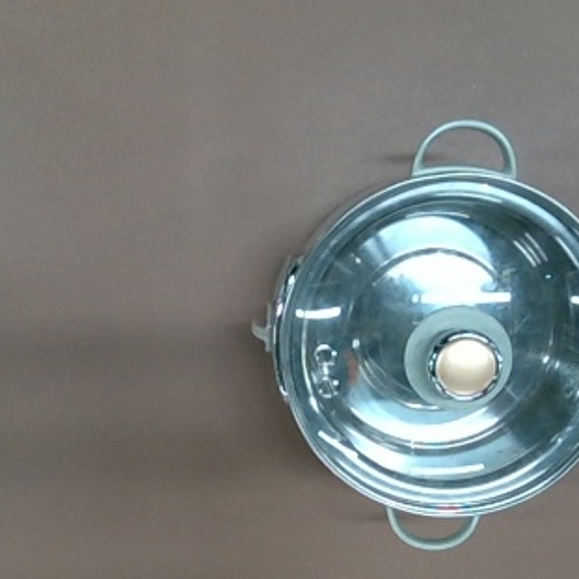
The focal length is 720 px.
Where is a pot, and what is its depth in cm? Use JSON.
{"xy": [442, 334], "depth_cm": 45.5}
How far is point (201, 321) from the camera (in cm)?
62.5
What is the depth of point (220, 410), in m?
0.64
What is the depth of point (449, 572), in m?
0.66
